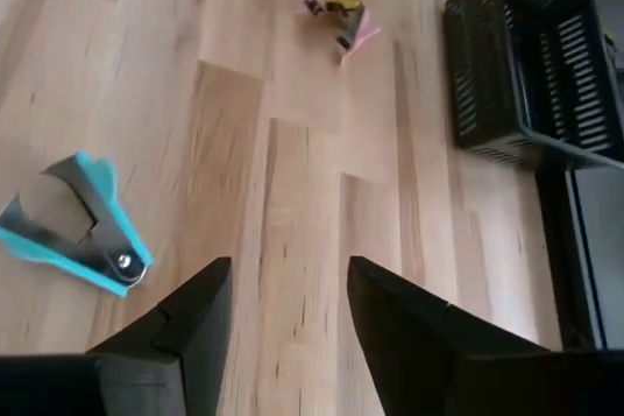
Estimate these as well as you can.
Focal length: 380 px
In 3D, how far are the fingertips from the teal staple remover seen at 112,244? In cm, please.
8.4 cm
